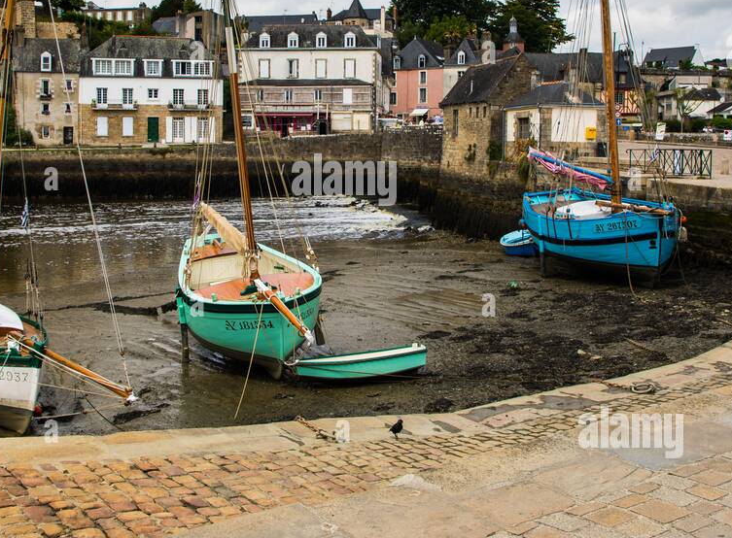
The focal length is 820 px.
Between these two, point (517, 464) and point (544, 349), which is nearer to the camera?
point (517, 464)

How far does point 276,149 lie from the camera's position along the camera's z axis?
53475 mm

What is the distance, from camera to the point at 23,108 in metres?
52.9

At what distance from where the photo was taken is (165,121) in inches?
2170

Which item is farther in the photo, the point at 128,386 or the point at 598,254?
the point at 598,254

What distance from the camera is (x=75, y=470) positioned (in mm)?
6803

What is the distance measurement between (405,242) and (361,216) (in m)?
9.23

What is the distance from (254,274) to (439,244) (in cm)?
1694

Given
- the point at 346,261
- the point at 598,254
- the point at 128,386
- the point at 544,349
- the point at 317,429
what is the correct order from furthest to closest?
the point at 346,261
the point at 598,254
the point at 544,349
the point at 128,386
the point at 317,429

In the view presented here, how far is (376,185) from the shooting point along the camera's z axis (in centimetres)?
5002

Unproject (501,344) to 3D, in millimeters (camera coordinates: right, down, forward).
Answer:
(2522, 1398, 15438)

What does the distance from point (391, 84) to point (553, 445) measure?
68.3m

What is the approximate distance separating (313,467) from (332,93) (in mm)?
55965

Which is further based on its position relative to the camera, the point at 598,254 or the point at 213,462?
the point at 598,254

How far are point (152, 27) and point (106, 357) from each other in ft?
229

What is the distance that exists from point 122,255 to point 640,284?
53.3 feet

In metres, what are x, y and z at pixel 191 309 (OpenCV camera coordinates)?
(-3.02, 0.69, 14.11)

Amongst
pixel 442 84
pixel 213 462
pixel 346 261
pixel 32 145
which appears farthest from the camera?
pixel 442 84

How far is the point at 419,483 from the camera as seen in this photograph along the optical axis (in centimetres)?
666

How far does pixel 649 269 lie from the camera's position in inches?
799

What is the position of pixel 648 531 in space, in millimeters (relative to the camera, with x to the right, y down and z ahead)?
(1865, 1730, 5541)

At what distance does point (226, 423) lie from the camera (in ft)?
37.5

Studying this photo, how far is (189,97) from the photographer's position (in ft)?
182
